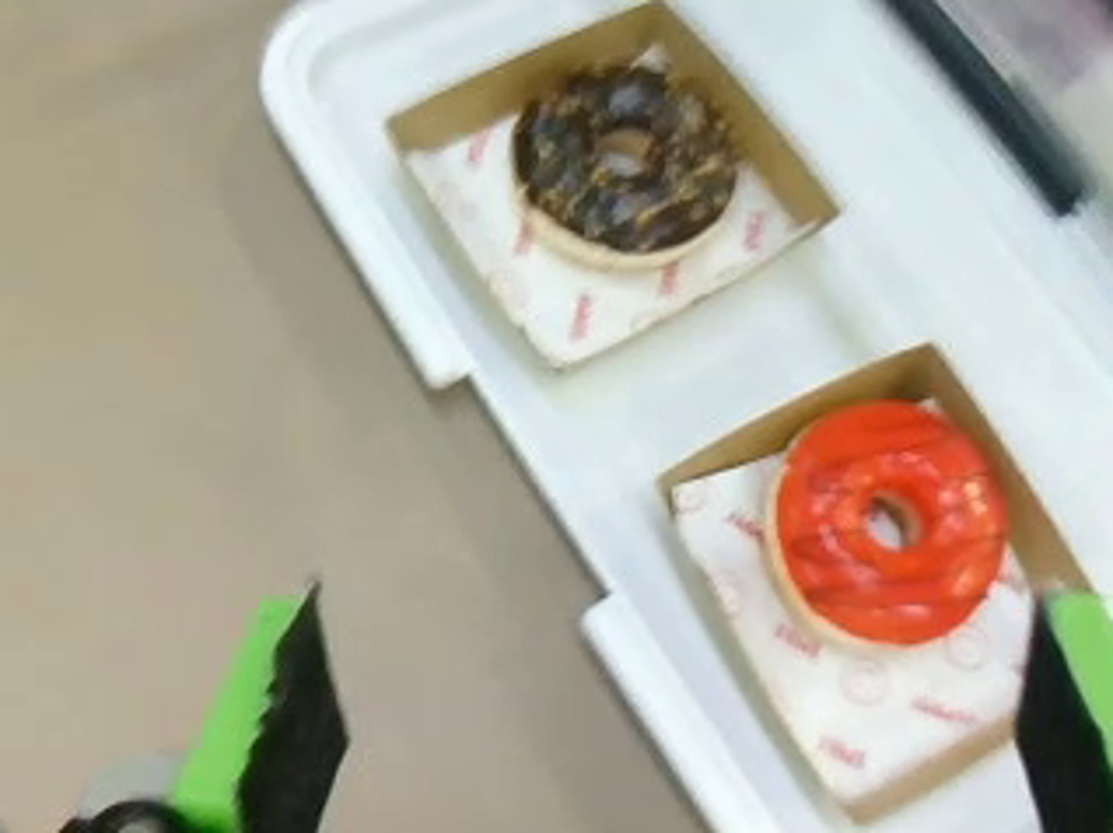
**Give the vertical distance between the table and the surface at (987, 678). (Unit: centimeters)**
1.8

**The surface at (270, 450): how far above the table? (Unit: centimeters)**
0.0

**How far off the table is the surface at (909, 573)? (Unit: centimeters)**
4.3

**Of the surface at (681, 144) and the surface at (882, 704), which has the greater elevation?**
surface at (681, 144)

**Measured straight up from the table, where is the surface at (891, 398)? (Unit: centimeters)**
2.3

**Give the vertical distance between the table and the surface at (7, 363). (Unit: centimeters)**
0.0

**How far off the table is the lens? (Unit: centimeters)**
45.9

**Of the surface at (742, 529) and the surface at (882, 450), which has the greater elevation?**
surface at (882, 450)

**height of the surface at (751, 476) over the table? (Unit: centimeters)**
2.2

